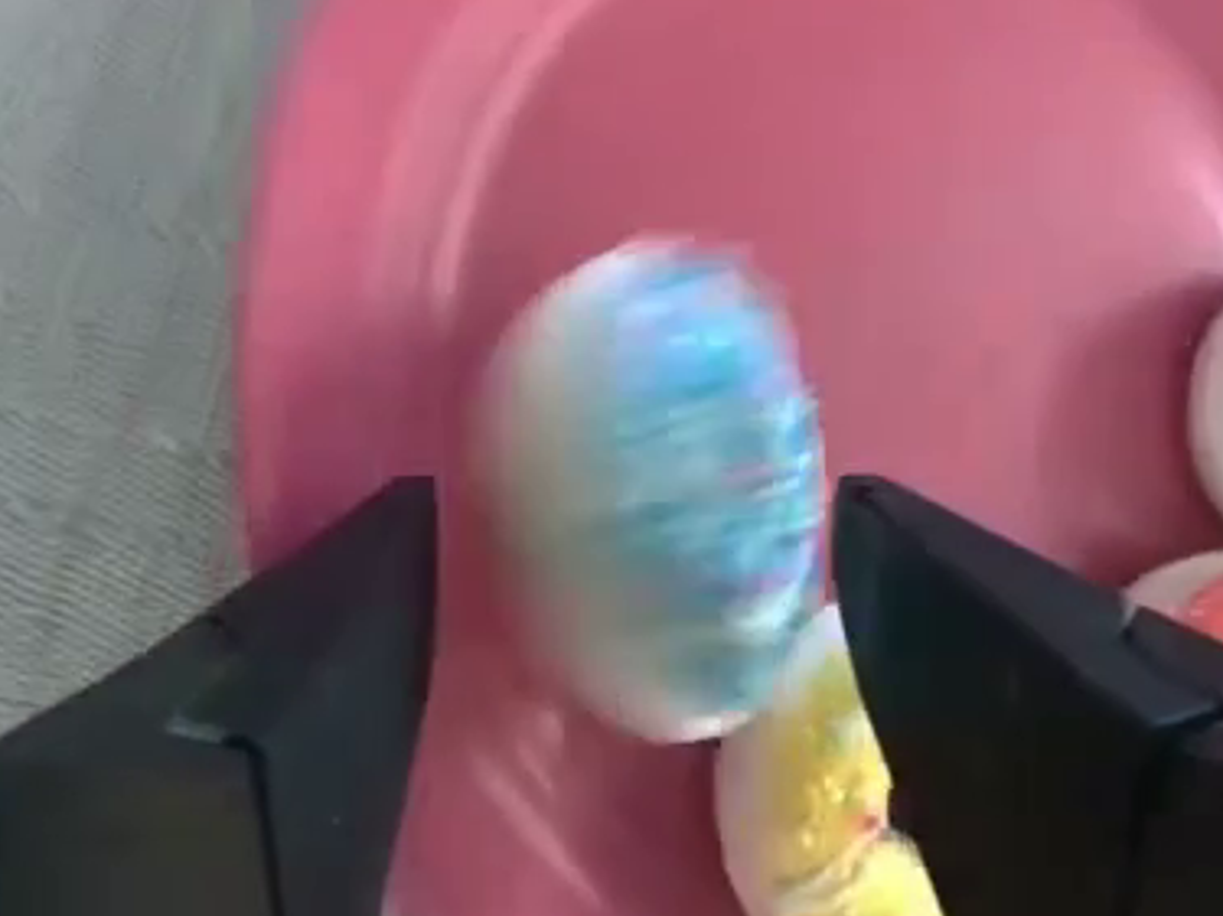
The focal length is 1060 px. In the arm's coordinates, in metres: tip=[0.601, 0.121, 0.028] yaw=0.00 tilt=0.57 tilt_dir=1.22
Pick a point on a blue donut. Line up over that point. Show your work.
Blue donut: pixel (657, 480)
Going straight down, the gripper lands at: (660, 537)
Error right in the picture: about -0.004 m
Error up in the picture: about 0.005 m
Picture right, in the arm's axes = (cos(yaw), sin(yaw)) = (cos(0.00), sin(0.00)) = (1.000, 0.000)
Picture up, in the arm's axes = (-sin(yaw), cos(yaw)) = (0.000, 1.000)
Move = error right * picture right + error up * picture up = -0.004 * (1.000, 0.000) + 0.005 * (0.000, 1.000) = (-0.004, 0.005) m
New position = tip + move = (0.601, 0.121) + (-0.004, 0.005) = (0.597, 0.126) m
Length of the move = sqrt((-0.004)^2 + 0.005^2) = 0.006 m
Lined up already (within 0.02 m)? 0.006 < 0.02, so yes
